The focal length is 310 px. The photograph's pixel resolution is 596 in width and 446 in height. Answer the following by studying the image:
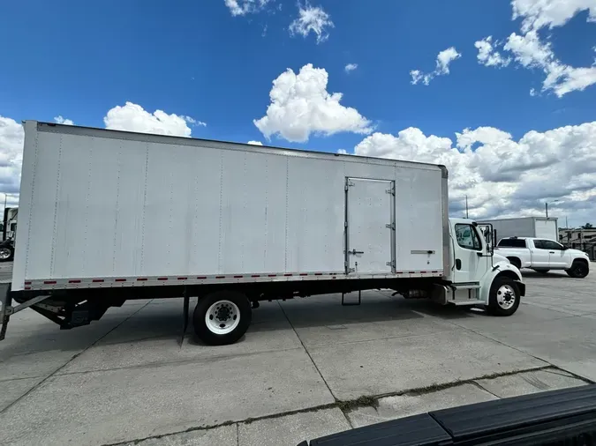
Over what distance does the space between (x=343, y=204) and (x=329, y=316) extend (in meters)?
2.90

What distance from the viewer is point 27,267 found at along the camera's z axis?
14.7 ft

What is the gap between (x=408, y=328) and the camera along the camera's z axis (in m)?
6.31

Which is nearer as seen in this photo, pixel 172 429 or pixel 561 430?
pixel 561 430

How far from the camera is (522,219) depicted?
18.7 meters

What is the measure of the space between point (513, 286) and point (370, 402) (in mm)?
5780

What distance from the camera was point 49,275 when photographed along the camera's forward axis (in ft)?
14.9

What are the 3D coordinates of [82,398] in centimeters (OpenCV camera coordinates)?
(-253, 207, 361)

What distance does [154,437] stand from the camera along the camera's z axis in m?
2.91

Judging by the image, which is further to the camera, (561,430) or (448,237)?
(448,237)

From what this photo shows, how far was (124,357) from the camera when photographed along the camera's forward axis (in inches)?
189

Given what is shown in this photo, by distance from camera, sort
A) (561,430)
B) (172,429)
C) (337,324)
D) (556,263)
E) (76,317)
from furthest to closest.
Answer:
(556,263), (337,324), (76,317), (172,429), (561,430)

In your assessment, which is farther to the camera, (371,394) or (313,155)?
(313,155)

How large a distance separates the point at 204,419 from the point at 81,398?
1622 millimetres

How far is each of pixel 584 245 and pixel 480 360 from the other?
30.9m

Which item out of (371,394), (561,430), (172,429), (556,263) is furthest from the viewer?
(556,263)

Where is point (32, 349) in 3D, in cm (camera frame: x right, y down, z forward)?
(-451, 215, 521)

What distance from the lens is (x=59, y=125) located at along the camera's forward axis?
15.2 feet

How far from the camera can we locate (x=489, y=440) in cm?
149

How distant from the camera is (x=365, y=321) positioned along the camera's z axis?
6.86m

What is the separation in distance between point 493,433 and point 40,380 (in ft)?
16.9

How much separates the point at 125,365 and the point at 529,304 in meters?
9.91

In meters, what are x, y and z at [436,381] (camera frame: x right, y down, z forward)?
(1.80, 2.05, 3.98)
